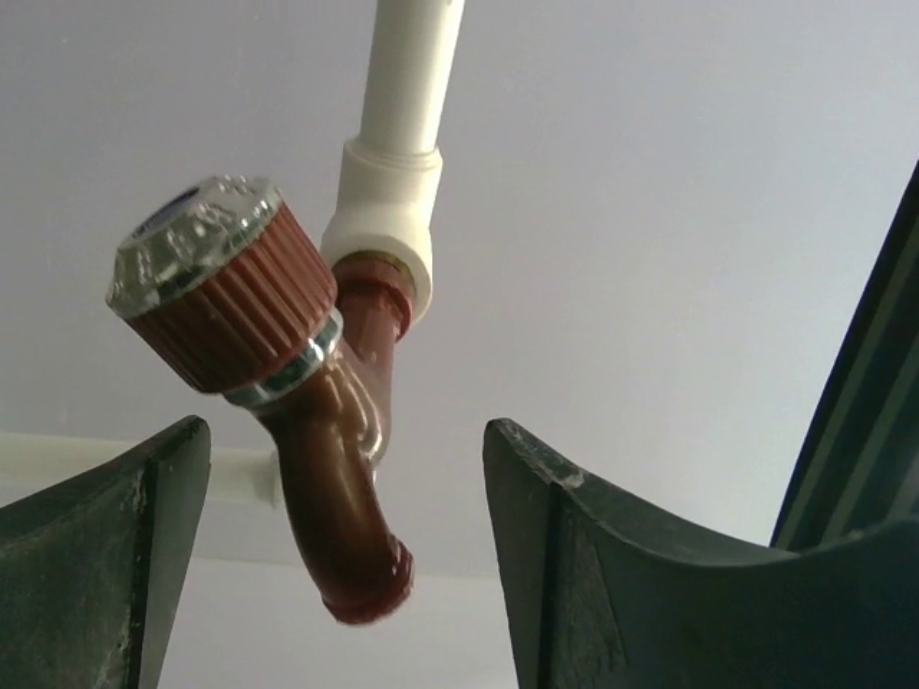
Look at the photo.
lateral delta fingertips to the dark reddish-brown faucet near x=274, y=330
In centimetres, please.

Probably 1.1 cm to the left.

